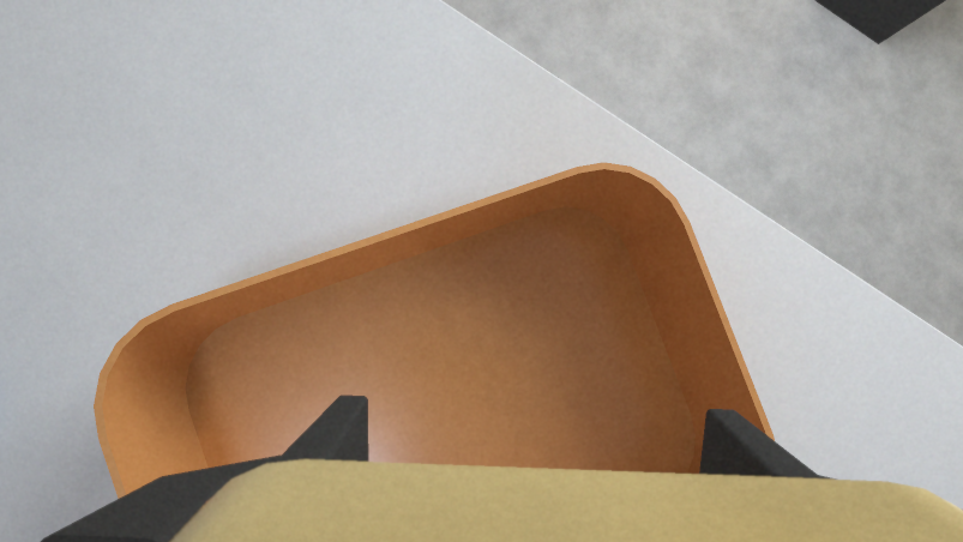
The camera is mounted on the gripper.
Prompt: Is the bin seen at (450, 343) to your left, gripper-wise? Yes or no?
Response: yes

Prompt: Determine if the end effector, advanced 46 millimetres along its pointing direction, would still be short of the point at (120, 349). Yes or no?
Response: yes

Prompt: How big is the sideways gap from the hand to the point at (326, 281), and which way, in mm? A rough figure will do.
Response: left: 92

